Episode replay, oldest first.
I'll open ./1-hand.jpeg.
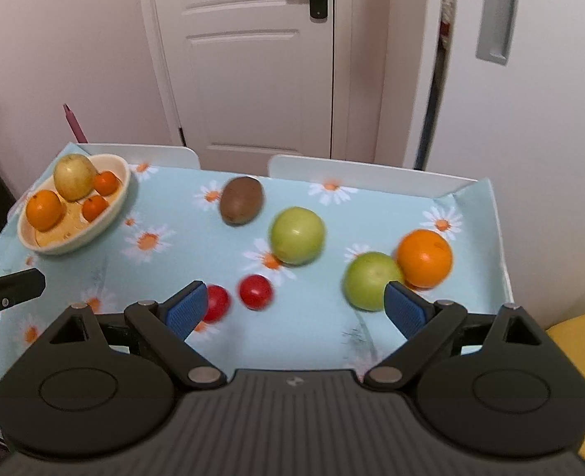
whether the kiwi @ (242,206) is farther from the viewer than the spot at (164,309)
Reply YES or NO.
YES.
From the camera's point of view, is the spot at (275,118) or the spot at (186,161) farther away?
spot at (275,118)
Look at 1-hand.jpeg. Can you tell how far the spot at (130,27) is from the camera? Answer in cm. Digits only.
94.3
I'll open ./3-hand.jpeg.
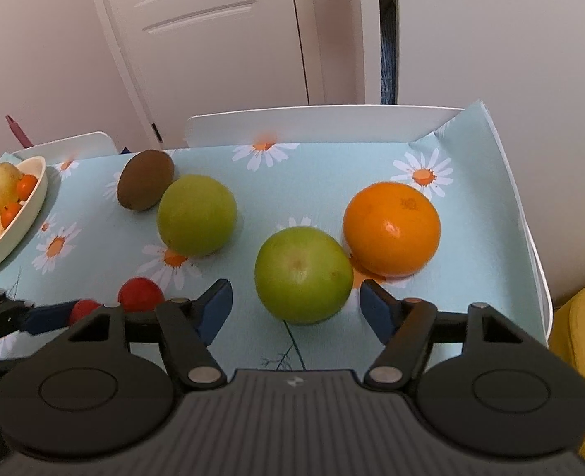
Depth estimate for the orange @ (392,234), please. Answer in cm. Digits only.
16.1
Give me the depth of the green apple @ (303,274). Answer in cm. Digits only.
14.3
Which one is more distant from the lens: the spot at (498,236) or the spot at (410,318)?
spot at (498,236)
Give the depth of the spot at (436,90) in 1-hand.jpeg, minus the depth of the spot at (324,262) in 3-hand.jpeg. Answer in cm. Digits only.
19.2
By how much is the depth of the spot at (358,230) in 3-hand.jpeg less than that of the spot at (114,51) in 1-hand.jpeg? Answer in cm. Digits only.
74.3
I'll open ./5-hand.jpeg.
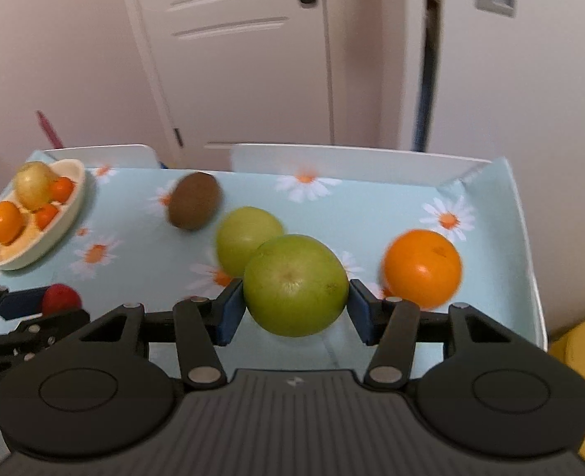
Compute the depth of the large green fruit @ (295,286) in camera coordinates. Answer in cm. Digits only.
11.9
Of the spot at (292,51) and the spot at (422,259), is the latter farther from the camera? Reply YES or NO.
NO.
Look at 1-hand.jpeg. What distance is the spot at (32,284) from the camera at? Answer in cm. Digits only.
28.7
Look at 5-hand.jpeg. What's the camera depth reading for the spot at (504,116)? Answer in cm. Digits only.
27.5
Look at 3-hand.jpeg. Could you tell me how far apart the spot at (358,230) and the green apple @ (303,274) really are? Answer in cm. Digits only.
4.8
